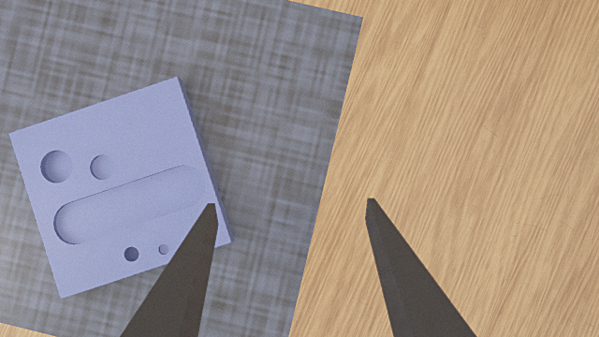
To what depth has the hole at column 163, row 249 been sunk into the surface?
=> approx. 0.3 cm
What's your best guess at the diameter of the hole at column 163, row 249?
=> approx. 0.8 cm
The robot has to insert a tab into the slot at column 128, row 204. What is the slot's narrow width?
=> approx. 3.4 cm
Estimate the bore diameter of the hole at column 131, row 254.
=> approx. 1.2 cm
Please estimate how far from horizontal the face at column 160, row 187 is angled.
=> approx. 0°
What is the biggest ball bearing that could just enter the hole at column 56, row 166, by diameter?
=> approx. 2.6 cm
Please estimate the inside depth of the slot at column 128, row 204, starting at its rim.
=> approx. 0.3 cm
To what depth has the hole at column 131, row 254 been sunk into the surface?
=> approx. 0.8 cm
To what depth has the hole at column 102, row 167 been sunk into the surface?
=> approx. 0.3 cm
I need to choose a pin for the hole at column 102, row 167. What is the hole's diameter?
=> approx. 2.0 cm
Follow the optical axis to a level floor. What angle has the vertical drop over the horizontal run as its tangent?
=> approx. 88°
